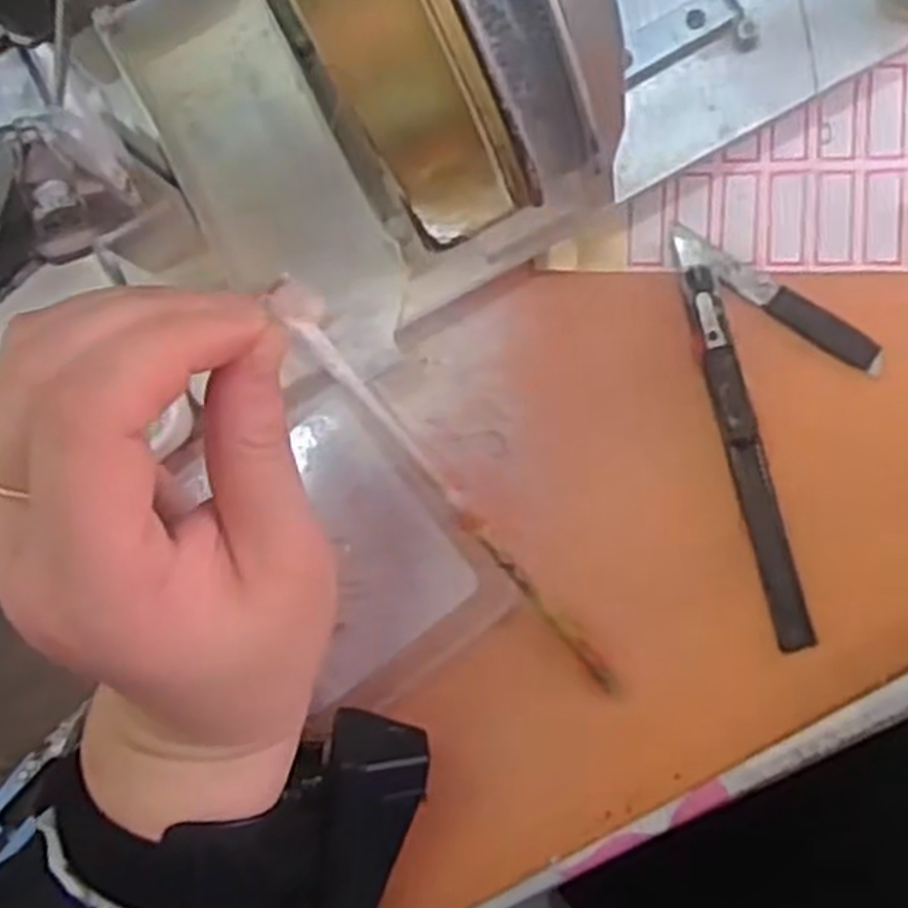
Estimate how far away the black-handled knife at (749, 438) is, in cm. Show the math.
Edge pixels: (685, 232), (799, 653)
Physical size across the line of sight ≈ 14.2 cm
Apparent size = √((799 - 685)² + (653 - 232)²) = 436 px
Focal length ≈ 1050 px
Depth = focal length × physical size / apparent size = 1050 × 14.2 / 436 = 34.2 cm
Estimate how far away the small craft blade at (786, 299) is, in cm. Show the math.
Edge pixels: (670, 241), (881, 363)
Physical size across the line of sight ≈ 7.9 cm
Apparent size = √((881 - 670)² + (363 - 241)²) = 244 px
Depth = focal length × physical size / apparent size = 1050 × 7.9 / 244 = 34.0 cm
